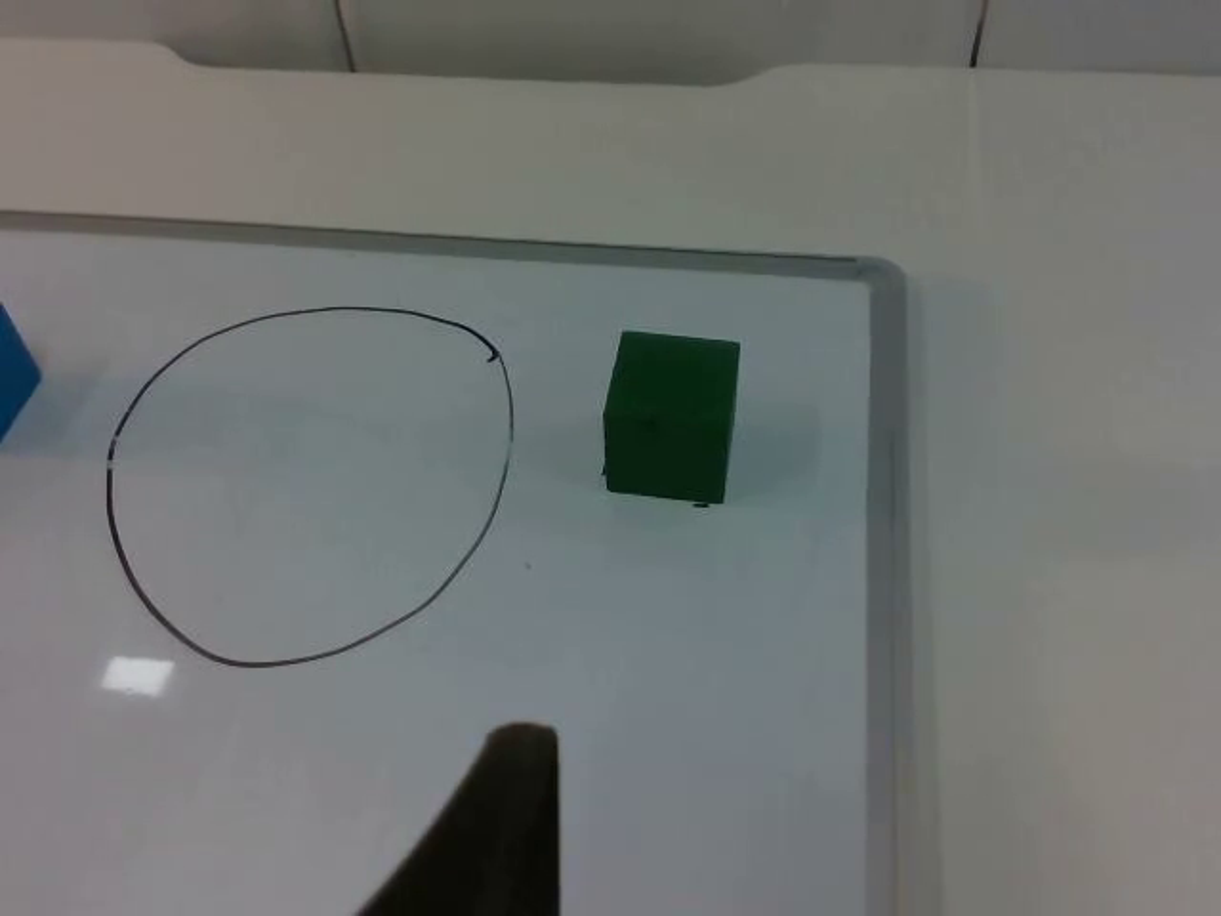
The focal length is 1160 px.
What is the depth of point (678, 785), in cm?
39.8
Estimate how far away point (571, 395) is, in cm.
52.6
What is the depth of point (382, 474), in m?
0.500
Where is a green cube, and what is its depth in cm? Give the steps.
Pixel: (672, 418)
Opposite edges: (661, 497), (676, 337)
Apparent span = sqrt((676 - 661)**2 + (497 - 337)**2) = 161 px
Actual span ~ 6.5 cm
Distance from the camera = focal length * actual span / apparent span = 1160 * 6.5 / 161 = 46.8 cm
